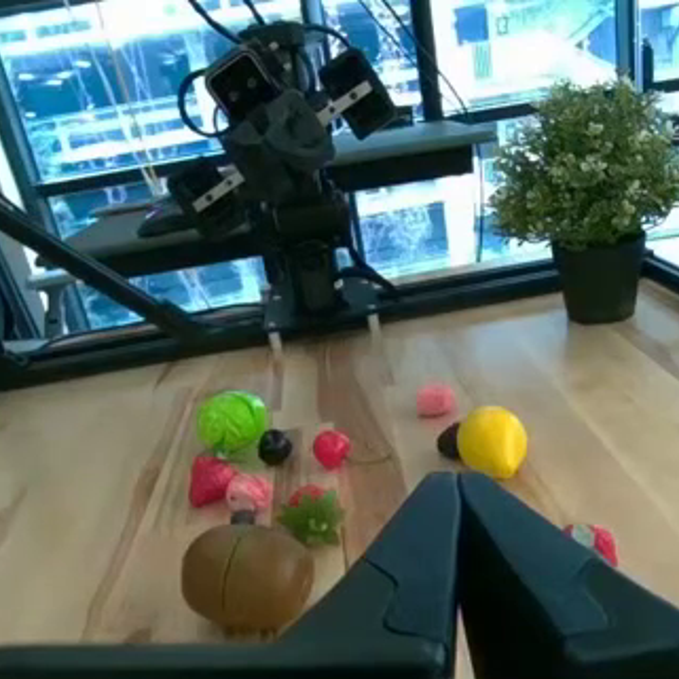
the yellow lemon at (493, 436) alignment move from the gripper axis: 4.9 cm to the right, 12.5 cm down
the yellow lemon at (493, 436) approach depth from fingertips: 28.8 cm
